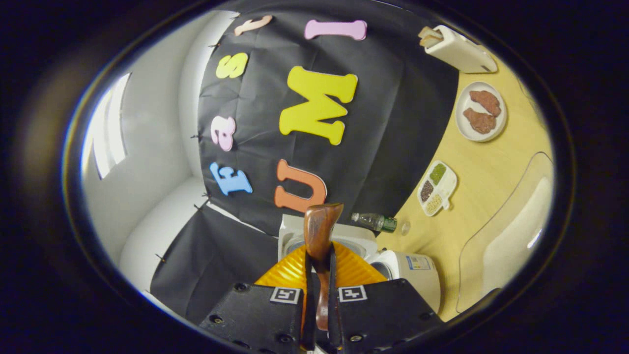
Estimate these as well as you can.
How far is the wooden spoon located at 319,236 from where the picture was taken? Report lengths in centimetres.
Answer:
The distance between the lens and the wooden spoon located at 319,236 is 11.2 centimetres.
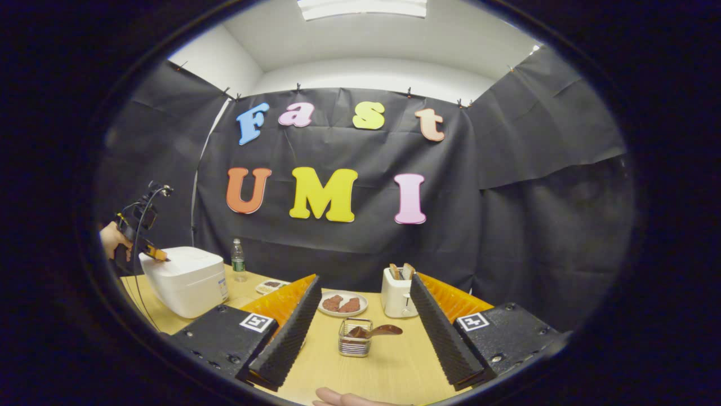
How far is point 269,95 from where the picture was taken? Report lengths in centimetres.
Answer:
The distance between the lens and point 269,95 is 101.9 centimetres.
